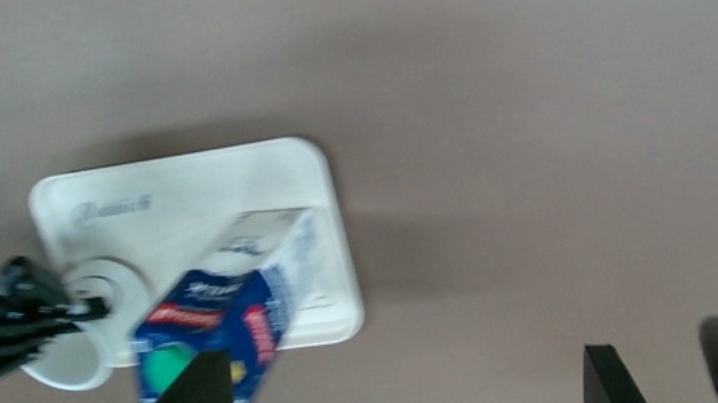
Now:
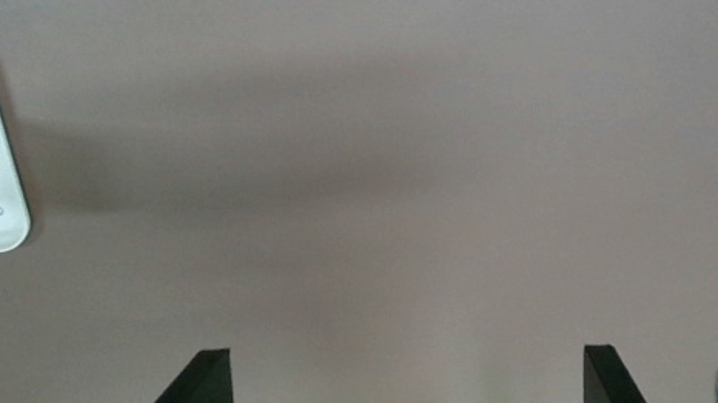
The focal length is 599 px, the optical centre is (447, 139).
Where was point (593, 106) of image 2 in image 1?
out of view
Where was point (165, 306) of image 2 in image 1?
[493, 388]
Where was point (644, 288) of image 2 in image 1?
out of view
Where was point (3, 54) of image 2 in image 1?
[341, 146]
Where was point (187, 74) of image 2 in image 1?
[527, 153]
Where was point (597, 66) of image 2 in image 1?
out of view
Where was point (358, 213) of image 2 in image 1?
[706, 286]
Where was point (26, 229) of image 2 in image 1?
[360, 317]
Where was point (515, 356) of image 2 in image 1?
out of view
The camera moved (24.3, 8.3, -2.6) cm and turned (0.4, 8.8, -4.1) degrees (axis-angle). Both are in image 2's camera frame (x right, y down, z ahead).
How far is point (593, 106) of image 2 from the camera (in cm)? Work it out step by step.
Match in image 1: out of view, so can't triangulate
Estimated depth ~ 60.6 cm
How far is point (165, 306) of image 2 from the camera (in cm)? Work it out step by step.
Match in image 1: (493, 388)
Lens distortion: small
Without the rotation = (493, 388) rotated by (-0.4, -8.8, 4.1) degrees = (383, 393)
Parallax in x = 383 - 165 = 218 px
Pixels from centre = 383 - 447 = -64 px
Depth = (focal length * move right - pixels from centre * move ahead) / parallax = (599 * 24.3 - (-64) * (-2.6)) / 218 = (14555.7 - 166.4) / 218 = 14389.3 / 218 = 66.0 cm
